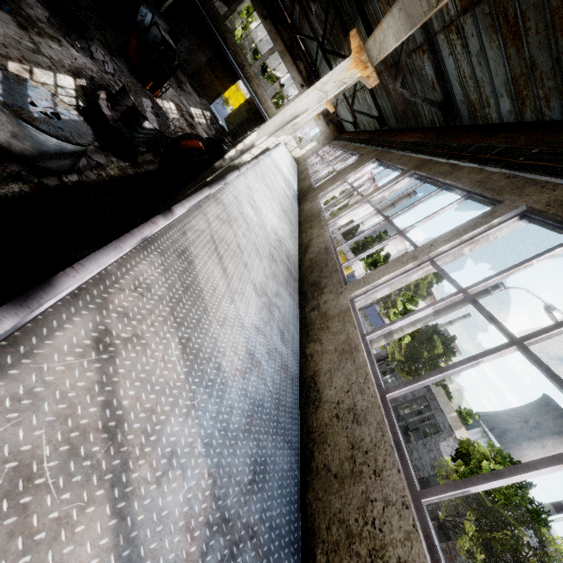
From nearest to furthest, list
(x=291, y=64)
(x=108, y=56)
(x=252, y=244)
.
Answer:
(x=252, y=244), (x=108, y=56), (x=291, y=64)

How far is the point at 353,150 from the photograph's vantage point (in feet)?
50.4

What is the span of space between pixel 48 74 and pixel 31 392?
1209 cm

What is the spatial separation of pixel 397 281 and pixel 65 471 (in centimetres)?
416

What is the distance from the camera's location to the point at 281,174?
13227mm

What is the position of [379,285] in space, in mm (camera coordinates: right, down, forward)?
(1520, 61, 4363)

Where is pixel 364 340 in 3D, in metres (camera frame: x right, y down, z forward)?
(1.07, 0.76, 3.61)

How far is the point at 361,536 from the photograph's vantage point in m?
2.01

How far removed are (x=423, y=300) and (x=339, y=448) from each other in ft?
109

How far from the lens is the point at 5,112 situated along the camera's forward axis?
222 inches

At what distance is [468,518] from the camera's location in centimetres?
1339

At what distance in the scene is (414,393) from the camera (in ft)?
85.1

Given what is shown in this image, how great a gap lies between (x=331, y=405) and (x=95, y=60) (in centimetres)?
1616

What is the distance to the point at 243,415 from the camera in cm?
236

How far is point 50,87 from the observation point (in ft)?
28.3

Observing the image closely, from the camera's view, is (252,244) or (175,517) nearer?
(175,517)

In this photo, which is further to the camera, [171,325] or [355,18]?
[355,18]

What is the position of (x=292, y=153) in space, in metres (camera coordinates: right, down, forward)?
(1.10, -12.77, 28.08)

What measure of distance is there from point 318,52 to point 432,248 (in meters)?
20.3

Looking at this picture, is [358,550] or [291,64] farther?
[291,64]

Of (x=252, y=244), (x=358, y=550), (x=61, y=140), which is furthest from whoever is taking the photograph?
(x=61, y=140)

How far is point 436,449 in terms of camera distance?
70.4 feet

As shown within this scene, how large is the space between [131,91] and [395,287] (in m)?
10.3
